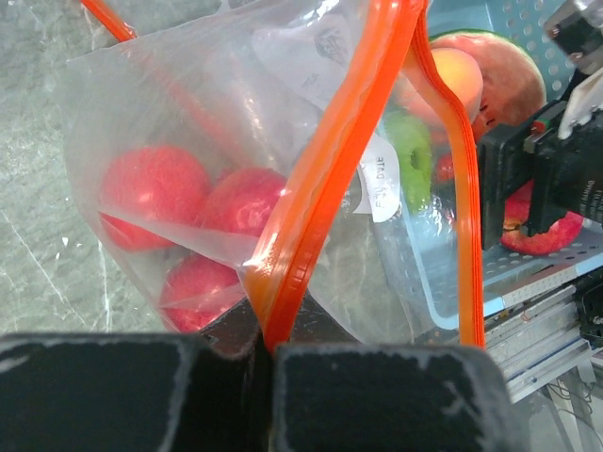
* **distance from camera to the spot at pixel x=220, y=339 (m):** 0.077
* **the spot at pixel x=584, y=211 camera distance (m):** 0.237
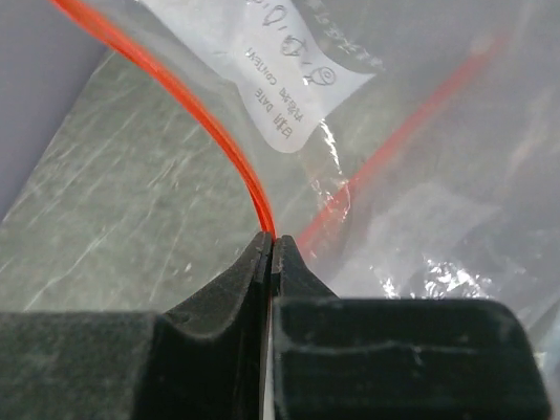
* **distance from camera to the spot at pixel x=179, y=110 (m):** 0.417
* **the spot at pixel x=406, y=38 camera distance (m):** 0.311
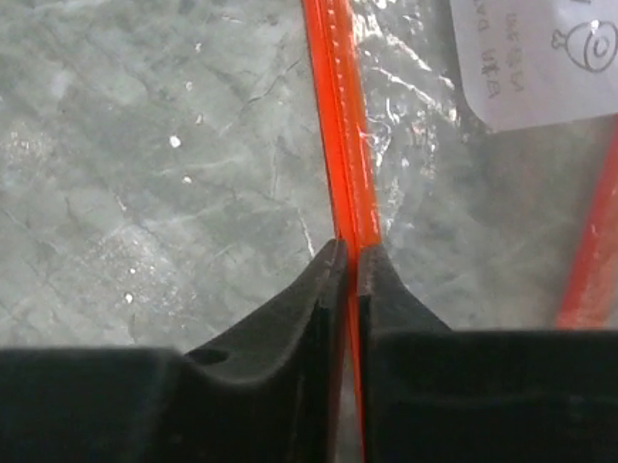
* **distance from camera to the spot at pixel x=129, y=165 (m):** 0.157
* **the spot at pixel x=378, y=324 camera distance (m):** 0.088
